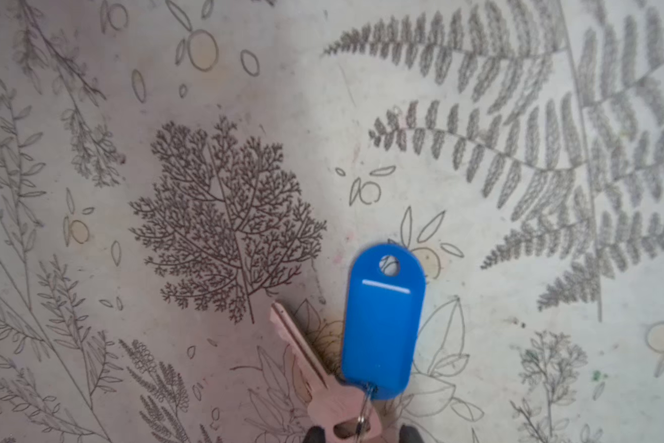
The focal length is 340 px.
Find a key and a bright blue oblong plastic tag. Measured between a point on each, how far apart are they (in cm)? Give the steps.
Key: at (336, 404), depth ≈ 11.3 cm
Bright blue oblong plastic tag: at (384, 307), depth ≈ 9.9 cm
Difference across the image ≈ 3.6 cm
Depth difference = 11.3 - 9.9 = 1.4 cm
Total distance = sqrt(difference across the image^2 + depth difference^2) = sqrt(3.6^2 + 1.4^2) = 3.9 cm
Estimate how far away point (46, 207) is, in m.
0.114
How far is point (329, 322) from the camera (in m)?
0.107
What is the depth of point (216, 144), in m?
0.098
